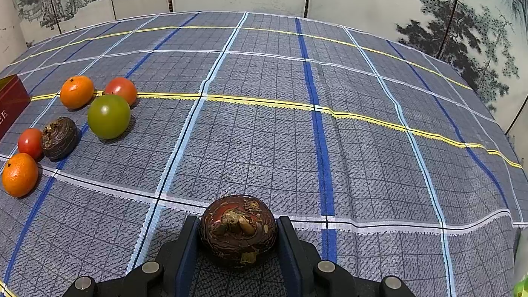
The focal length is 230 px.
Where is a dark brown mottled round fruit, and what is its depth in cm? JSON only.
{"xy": [237, 235], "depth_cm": 10.0}
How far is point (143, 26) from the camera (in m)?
0.379
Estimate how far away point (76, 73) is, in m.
0.266
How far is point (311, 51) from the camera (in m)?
0.278
